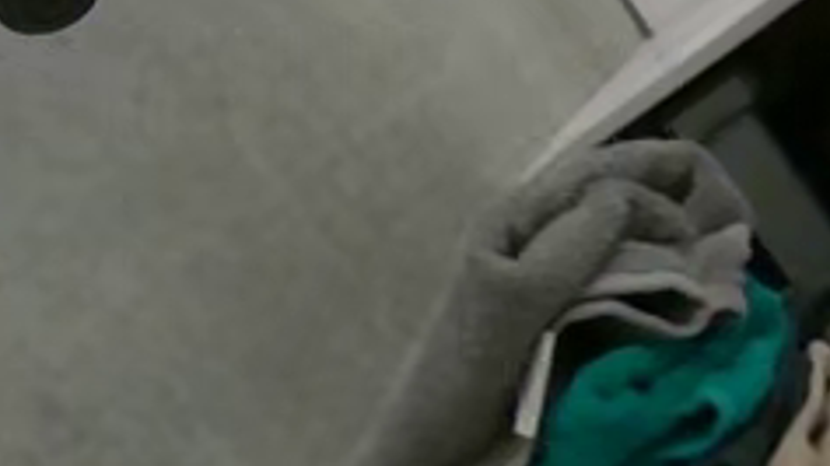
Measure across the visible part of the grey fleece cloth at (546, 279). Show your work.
Physical size: about 21.0 cm
Endpoints: (369, 437), (694, 149)
Apparent size = sqrt((694 - 369)^2 + (437 - 149)^2) = 434 px
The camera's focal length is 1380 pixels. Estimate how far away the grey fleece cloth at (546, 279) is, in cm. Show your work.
Depth = focal length * physical size / apparent size = 1380 * 21.0 / 434 = 66.8 cm
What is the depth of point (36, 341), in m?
1.017
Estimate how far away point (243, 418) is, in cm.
116.2
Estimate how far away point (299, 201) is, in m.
1.402
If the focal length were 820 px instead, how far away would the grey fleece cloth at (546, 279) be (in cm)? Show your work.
Depth = focal length * physical size / apparent size = 820 * 21.0 / 434 = 39.7 cm
